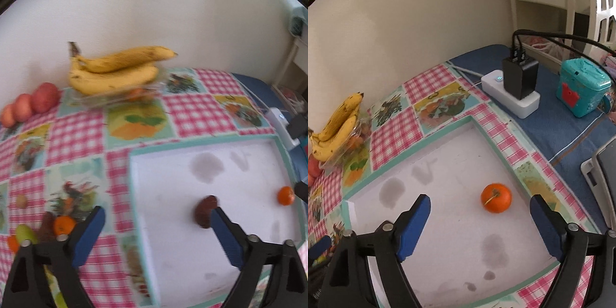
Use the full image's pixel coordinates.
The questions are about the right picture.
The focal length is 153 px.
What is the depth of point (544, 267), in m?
0.14
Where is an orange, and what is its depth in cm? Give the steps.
Position in the image: (496, 198)
Edge pixels: (480, 197), (512, 199)
Apparent size = √((512 − 480)² + (199 − 197)²) = 32 px
Actual size ≈ 3.7 cm
Distance = focal length × actual size ÷ apparent size = 153 × 3.7 ÷ 32 = 17.7 cm
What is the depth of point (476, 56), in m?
0.37
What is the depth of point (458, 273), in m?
0.15
